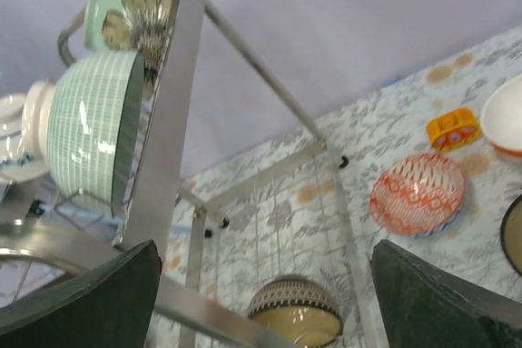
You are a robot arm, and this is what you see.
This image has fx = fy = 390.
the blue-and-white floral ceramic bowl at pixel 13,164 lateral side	Left
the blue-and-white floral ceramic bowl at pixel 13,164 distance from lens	400mm
